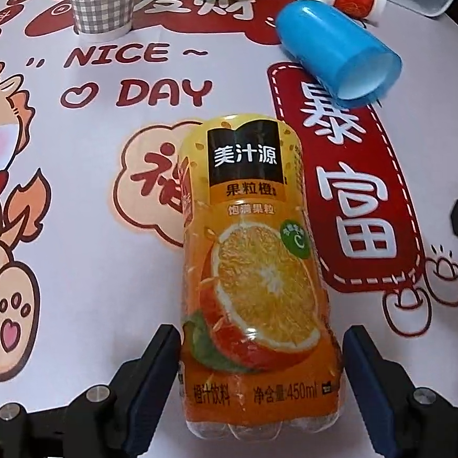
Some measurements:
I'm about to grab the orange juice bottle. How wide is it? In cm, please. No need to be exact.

About 5 centimeters.

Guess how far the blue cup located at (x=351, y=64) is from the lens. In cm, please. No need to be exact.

About 20 centimeters.

